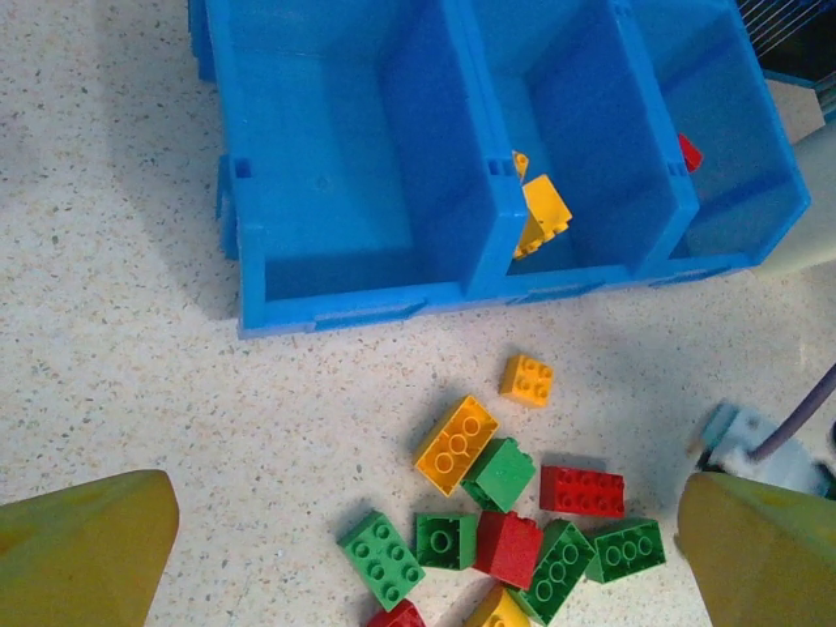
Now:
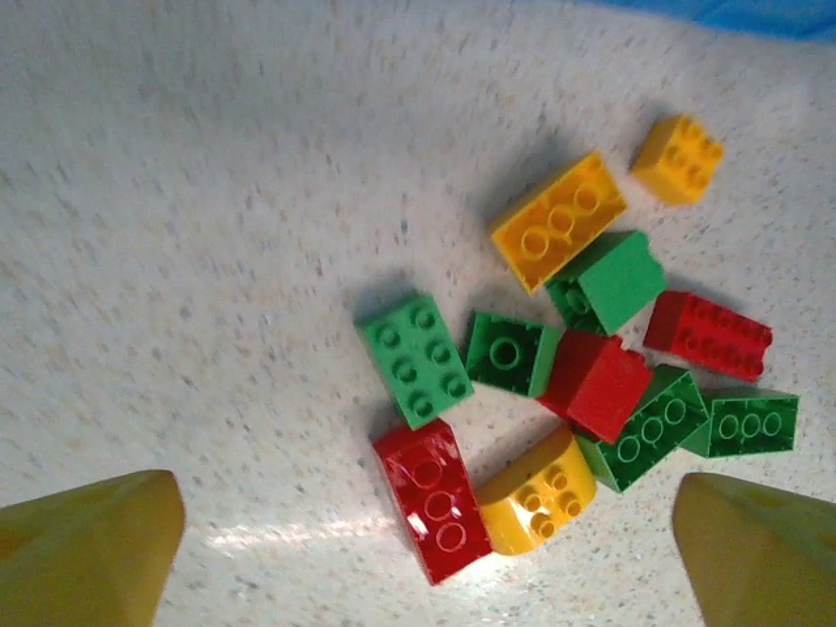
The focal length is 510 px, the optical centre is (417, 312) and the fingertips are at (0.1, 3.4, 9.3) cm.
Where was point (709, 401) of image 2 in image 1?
[593, 540]
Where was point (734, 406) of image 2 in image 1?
[613, 539]
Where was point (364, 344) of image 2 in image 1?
[346, 556]
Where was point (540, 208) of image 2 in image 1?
[443, 438]
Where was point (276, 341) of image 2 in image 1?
[286, 569]
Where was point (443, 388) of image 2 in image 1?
[403, 577]
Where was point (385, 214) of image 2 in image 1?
[346, 464]
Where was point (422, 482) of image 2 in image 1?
out of view
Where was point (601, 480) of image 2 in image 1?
[531, 618]
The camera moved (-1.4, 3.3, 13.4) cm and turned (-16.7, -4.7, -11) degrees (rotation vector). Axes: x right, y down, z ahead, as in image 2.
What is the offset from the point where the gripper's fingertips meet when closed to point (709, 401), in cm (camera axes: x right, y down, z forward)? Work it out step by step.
Match in image 1: (593, 540)
Lens distortion: small
Corrected for the turn = (593, 540) rotated by (16.7, 4.7, 11) degrees = (592, 413)
Disparity in x = 592 - 709 = -117 px
Pixels from centre = 592 - 417 = 175 px
Depth = (focal length * move right - pixels from centre * move ahead) / disparity = (510 * (-1.4) - 175 * 13.4) / (-117) = (-714 - 2345) / (-117) = -3059 / (-117) = 26.1 cm
Right of the camera ≈ 15.1 cm
Down from the camera ≈ 4.6 cm
From the fingertips = (right, down, depth) - fingertips = (15.1, 4.6, 26.1) - (0.1, 3.4, 9.3) = (15.0, 1.2, 16.8) cm
Between the fingers? no
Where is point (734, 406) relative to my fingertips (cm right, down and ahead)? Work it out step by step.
Match in image 1: (613, 539)
Lens distortion: small
Corrected for the turn = (613, 539) rotated by (16.7, 4.7, 11) degrees = (611, 416)
Disparity in x = 611 - 734 = -123 px
Pixels from centre = 611 - 417 = 194 px
Depth = (focal length * move right - pixels from centre * move ahead) / disparity = (510 * (-1.4) - 194 * 13.4) / (-123) = (-714 - 2599.6) / (-123) = -3313.6 / (-123) = 26.9 cm
Right of the camera ≈ 16.9 cm
Down from the camera ≈ 5.0 cm
From the fingertips = (right, down, depth) - fingertips = (16.9, 5.0, 26.9) - (0.1, 3.4, 9.3) = (16.8, 1.6, 17.6) cm
Between the fingers? no
